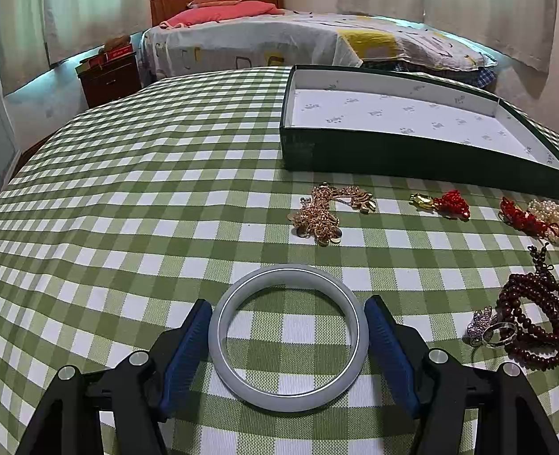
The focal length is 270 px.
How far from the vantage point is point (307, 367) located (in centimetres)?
10.4

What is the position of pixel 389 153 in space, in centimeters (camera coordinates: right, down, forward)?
(7.8, -5.3, 17.8)

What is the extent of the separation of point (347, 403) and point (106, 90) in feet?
7.291

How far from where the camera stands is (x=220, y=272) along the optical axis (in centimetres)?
14.1

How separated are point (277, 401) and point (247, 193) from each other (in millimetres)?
132

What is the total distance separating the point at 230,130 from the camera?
25.7 centimetres

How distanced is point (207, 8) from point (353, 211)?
225.9 centimetres

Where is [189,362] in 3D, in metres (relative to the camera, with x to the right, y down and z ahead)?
(-0.032, 0.046, 0.082)

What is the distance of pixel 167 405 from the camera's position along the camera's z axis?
0.058 m

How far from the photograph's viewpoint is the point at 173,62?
1278 mm

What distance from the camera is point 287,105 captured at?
0.228 m

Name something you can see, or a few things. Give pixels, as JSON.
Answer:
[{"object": "gold chain", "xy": [322, 212]}, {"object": "pale grey bangle", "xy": [288, 398]}]

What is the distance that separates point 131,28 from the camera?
1512 millimetres

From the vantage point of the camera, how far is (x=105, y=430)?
7.8cm

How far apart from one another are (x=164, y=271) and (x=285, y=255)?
68 mm

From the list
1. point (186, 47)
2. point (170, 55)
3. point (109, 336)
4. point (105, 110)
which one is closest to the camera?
point (109, 336)

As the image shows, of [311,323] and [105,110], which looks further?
[105,110]
